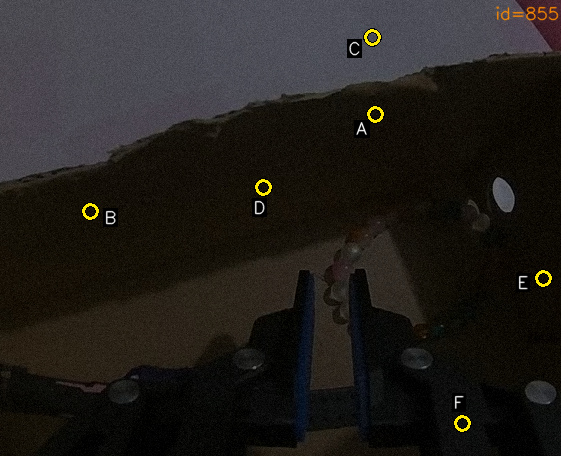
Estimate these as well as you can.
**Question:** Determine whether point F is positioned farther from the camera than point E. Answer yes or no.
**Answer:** no

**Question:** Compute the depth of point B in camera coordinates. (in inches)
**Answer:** Point B sits 4.1 in from the camera.

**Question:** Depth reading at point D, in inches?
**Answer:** From the viewpoint of this photo, point D is 5.2 in away.

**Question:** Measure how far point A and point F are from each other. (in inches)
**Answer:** The actual distance between point A and point F is close to 3.3 in.

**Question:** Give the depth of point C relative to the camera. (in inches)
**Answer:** The camera's distance to point C comes out to 9.0 in.

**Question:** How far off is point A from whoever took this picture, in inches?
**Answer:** In camera coordinates, point A has a depth of 4.2 in.

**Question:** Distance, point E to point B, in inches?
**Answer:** The distance of point E from point B is about 7.6 in.

